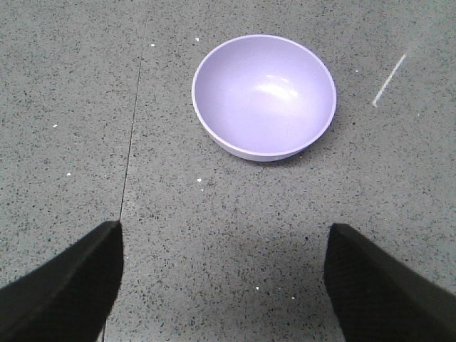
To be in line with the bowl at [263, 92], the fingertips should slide 0.04 m to the right.
